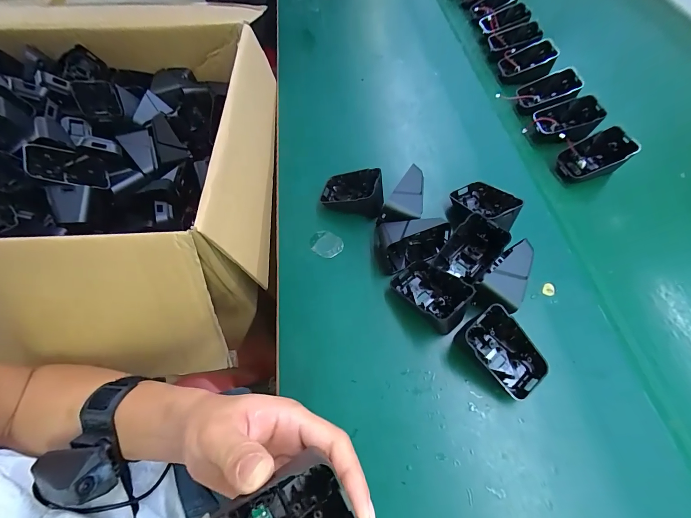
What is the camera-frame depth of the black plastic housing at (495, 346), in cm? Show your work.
Edges: (472, 318), (540, 382)
Real size across the line of sight ≈ 7.6 cm
Size in pixels = sqrt((540 - 472)^2 + (382 - 318)^2) = 93 px
Focal length ≈ 320 px
Depth = focal length * real size / size in pixels = 320 * 7.6 / 93 = 26.2 cm
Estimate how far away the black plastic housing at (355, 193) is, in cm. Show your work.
Edges: (320, 196), (383, 196)
Real size across the line of sight ≈ 7.0 cm
Size in pixels = 383 - 320 = 63 px
Depth = focal length * real size / size in pixels = 320 * 7.0 / 63 = 35.6 cm
